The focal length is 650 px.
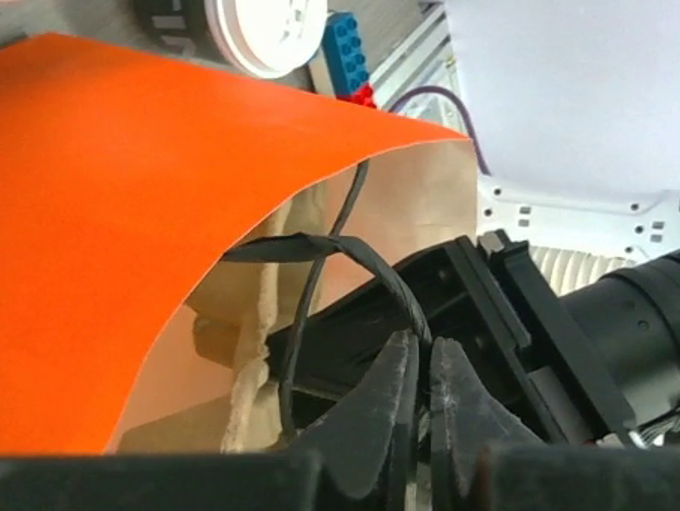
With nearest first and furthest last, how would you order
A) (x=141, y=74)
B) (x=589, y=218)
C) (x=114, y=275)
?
(x=114, y=275)
(x=141, y=74)
(x=589, y=218)

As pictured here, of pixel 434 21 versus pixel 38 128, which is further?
pixel 434 21

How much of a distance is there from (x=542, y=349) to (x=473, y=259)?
0.04 m

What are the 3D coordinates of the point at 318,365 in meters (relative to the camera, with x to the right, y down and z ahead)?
(-0.006, 0.038, 0.228)

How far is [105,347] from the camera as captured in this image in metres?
0.19

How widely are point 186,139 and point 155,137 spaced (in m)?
0.01

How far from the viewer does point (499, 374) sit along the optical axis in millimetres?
205

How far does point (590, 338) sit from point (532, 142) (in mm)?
681

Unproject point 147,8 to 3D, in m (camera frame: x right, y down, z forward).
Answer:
(-0.120, -0.157, 0.432)

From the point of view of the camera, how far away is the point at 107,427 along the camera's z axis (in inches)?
6.66

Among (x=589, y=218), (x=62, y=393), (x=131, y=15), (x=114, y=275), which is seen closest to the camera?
(x=62, y=393)

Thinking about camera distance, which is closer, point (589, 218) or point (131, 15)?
point (131, 15)

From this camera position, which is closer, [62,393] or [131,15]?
[62,393]

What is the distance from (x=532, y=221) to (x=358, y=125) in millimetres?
587

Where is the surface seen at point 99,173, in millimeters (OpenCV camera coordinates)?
(-87, -30, 254)

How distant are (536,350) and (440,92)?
2.093 feet

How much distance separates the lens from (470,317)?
215 mm

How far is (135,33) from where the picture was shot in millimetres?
454

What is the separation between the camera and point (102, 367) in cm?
18.2

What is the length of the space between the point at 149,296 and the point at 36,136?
129 millimetres

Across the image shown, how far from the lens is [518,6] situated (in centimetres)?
72.2

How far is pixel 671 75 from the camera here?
26.67 inches

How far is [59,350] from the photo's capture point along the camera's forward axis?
0.19 metres
